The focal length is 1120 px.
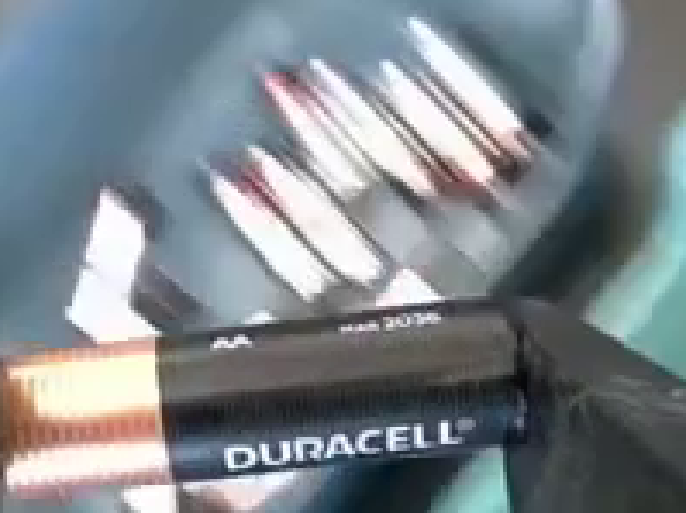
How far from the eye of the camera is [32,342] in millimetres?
340

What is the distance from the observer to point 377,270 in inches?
11.93

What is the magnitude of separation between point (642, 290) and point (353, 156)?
9.7cm

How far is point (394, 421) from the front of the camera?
9.9 cm

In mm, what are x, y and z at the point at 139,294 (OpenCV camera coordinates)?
(-62, 11, 332)

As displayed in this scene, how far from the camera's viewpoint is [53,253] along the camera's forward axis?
34.7 cm

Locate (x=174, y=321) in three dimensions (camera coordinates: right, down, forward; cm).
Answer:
(-5.0, 1.9, 32.4)

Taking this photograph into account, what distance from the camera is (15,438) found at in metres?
0.099

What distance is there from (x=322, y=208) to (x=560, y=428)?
8.94 inches

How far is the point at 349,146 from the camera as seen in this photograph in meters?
0.314

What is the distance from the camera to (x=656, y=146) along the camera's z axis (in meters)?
0.304

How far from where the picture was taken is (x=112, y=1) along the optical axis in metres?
0.313

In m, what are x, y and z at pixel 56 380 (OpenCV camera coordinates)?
(-0.026, 0.011, 0.098)

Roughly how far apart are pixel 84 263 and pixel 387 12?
12.0 centimetres

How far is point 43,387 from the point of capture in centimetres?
9.8

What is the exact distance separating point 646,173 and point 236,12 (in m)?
0.129

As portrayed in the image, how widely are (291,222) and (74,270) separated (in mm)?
77
